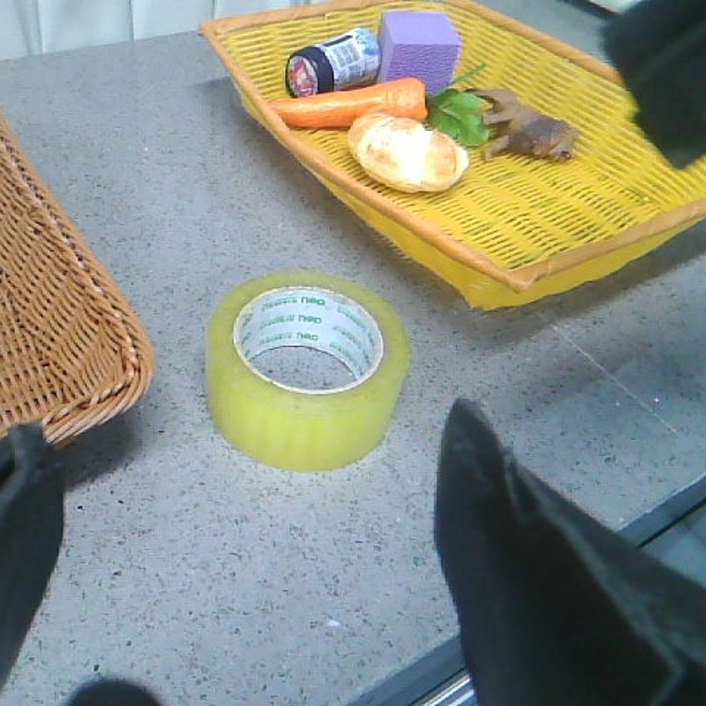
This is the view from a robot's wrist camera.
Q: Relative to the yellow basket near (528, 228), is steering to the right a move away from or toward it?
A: toward
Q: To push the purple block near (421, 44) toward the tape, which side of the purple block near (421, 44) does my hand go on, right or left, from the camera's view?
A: right
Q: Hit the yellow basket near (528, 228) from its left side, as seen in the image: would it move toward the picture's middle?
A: no
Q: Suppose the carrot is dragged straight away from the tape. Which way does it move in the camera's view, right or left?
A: right
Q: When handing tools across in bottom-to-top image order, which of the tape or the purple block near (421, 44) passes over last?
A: the purple block
